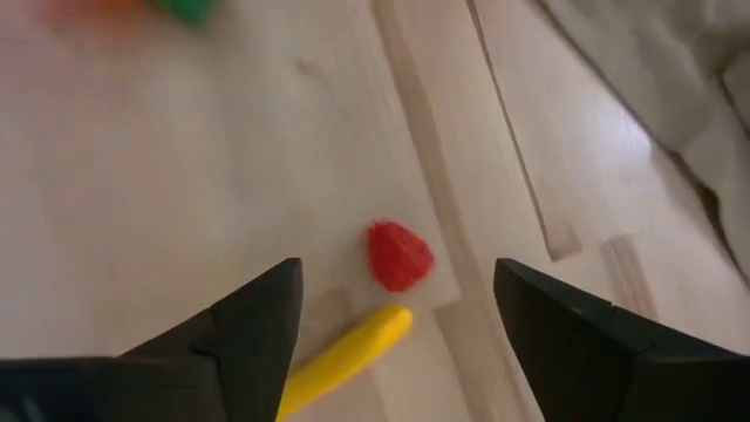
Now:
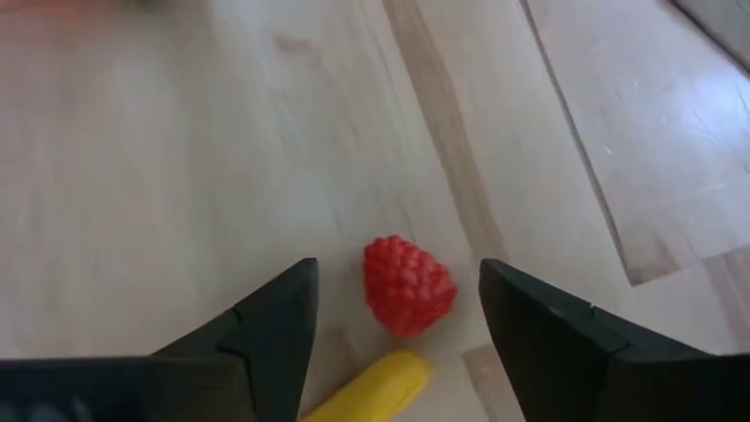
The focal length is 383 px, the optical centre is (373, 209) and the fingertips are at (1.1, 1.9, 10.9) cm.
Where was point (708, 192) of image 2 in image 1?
[603, 196]
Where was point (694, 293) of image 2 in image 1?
[592, 267]
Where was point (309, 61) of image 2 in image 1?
[324, 85]
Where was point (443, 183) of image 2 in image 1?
[423, 182]
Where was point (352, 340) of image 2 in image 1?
[351, 297]
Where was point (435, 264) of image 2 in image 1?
[419, 241]
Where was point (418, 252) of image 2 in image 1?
[407, 232]
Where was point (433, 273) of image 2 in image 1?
[418, 247]
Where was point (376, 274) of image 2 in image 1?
[374, 247]
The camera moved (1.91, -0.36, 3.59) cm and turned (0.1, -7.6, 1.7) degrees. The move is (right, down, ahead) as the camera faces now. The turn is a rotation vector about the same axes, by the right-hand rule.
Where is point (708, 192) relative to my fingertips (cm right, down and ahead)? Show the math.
In image 1: (603, 196)
Lens distortion: small
Without the rotation = (603, 196) rotated by (-0.1, 7.6, -1.7) degrees = (678, 187)
Parallax in x = 678 - 708 = -30 px
Pixels from centre = 678 - 373 = 305 px
Depth = (focal length * move right - pixels from centre * move ahead) / parallax = (383 * 1.91 - 305 * 3.59) / (-30) = (731.53 - 1094.95) / (-30) = -363.42 / (-30) = 12.1 cm
Right of the camera: about 10.8 cm
Down from the camera: about -0.5 cm
From the fingertips = (right, down, depth) - fingertips = (10.8, -0.5, 12.1) - (1.1, 1.9, 10.9) = (9.7, -2.4, 1.2) cm
Between the fingers? no
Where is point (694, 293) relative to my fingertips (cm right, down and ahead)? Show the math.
In image 1: (592, 267)
Lens distortion: small
Without the rotation = (592, 267) rotated by (-0.1, 7.6, -1.7) degrees = (667, 265)
Parallax in y = 265 - 293 = -28 px
Pixels from centre = 265 - 209 = 56 px
Depth = (focal length * move down - pixels from centre * move ahead) / parallax = (383 * (-0.36) - 56 * 3.59) / (-28) = (-137.88 - 201.04) / (-28) = -338.92 / (-28) = 12.1 cm
Right of the camera: about 10.3 cm
Down from the camera: about 2.7 cm
From the fingertips = (right, down, depth) - fingertips = (10.3, 2.7, 12.1) - (1.1, 1.9, 10.9) = (9.2, 0.8, 1.2) cm
Between the fingers? no
